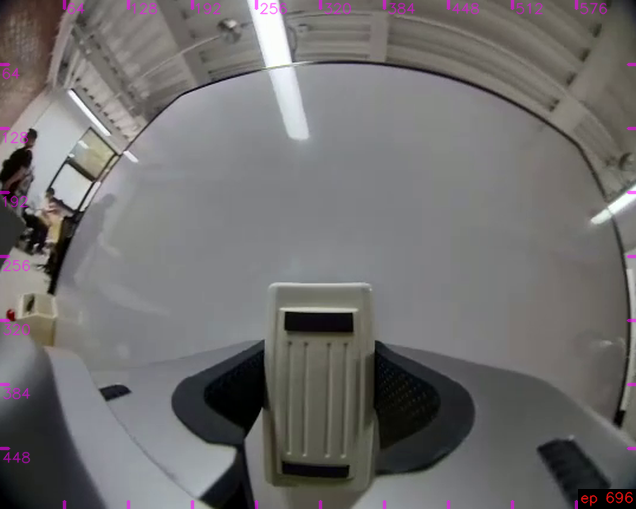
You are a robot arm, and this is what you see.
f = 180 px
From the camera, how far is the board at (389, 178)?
about 13.5 centimetres
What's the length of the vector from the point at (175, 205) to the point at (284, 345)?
about 19.1 centimetres
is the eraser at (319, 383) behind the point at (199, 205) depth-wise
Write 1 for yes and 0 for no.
0
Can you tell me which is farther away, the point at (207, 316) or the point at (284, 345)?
the point at (207, 316)
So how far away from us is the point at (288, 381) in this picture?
about 7.4 centimetres
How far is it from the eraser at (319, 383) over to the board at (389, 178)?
about 15.0 centimetres
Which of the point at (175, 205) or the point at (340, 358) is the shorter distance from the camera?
the point at (340, 358)
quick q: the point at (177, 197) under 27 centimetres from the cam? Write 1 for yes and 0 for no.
1
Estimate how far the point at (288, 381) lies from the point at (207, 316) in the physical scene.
about 8.1 centimetres
